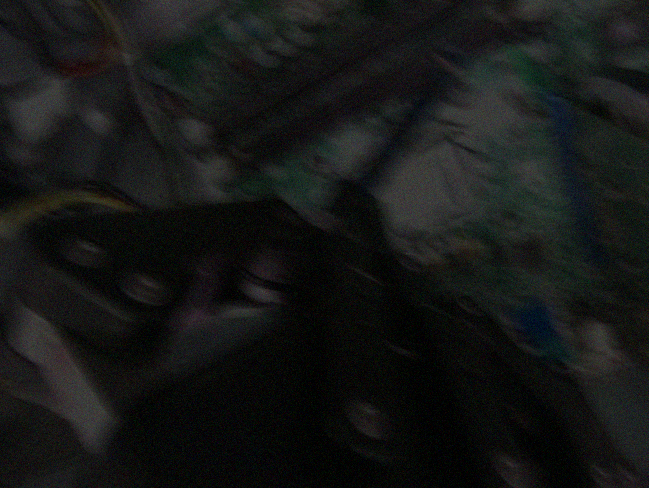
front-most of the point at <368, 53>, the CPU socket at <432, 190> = The point at <368, 53>
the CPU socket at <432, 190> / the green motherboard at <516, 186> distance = 4.5 centimetres
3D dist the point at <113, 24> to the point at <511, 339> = 18.4 centimetres
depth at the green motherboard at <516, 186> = 22.3 centimetres
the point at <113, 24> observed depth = 16.7 centimetres
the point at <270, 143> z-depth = 20.7 centimetres
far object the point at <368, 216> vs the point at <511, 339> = The point at <368, 216>
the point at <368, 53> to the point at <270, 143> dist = 6.1 centimetres
